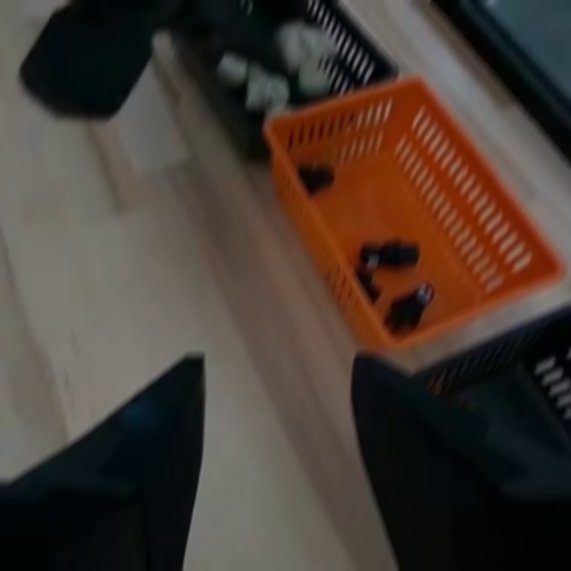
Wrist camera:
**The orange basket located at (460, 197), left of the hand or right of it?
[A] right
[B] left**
[A]

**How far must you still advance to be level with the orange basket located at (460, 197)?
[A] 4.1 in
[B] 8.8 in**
[B]

